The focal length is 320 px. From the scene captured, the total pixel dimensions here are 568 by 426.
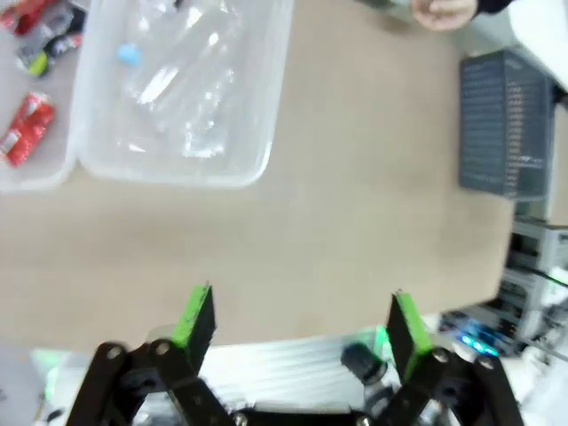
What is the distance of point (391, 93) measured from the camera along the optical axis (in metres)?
0.508

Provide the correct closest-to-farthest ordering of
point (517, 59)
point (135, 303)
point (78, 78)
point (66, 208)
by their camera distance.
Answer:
point (78, 78), point (66, 208), point (135, 303), point (517, 59)

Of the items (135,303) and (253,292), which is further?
(253,292)

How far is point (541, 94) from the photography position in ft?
1.814

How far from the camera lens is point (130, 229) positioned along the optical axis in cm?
40.3

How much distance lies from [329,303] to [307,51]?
1.365 ft

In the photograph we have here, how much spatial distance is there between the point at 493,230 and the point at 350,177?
469mm

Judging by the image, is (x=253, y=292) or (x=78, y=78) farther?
(x=253, y=292)

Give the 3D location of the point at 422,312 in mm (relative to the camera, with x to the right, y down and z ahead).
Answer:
(302, 209, 642)

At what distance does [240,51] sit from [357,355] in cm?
70.6

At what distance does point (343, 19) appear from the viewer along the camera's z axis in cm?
45.0

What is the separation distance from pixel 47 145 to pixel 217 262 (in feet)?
0.971

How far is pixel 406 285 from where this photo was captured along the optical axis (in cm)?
60.2

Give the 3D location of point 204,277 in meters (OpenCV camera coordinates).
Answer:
(-0.116, 0.087, 0.454)

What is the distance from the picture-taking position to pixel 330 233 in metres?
0.515

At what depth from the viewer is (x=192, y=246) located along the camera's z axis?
0.438 meters

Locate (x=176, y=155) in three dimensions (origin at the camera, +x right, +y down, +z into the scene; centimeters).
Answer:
(-14.4, -8.2, 40.8)

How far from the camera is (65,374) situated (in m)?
0.455

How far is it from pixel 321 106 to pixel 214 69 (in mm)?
169

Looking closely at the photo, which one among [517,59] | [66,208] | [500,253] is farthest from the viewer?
[500,253]

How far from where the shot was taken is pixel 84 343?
40.1 centimetres

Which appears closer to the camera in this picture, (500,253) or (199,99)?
(199,99)

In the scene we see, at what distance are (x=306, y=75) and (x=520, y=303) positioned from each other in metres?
1.806
